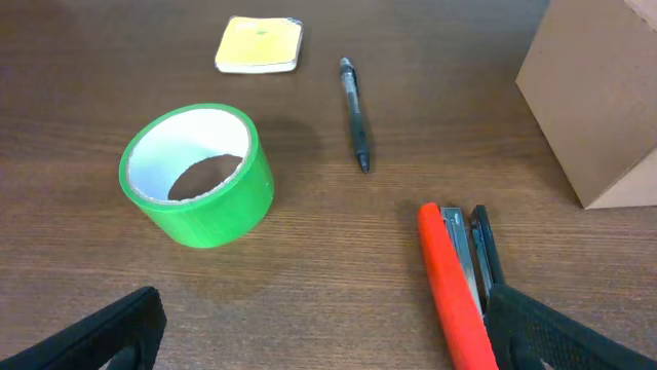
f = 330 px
Operator: If you cut the picture in two and binned the half with the green tape roll located at x=203, y=132, which half, left or right, did you bin?
Robot: left
Operator: After turning the picture upside down, would the green tape roll located at x=203, y=132 end up nearer the bottom edge than the dark pen located at x=347, y=72?
Robot: no
Operator: Rotating the picture 90 degrees counterclockwise, which would sit farther left, the green tape roll located at x=203, y=132 or the dark pen located at x=347, y=72?
Robot: the dark pen
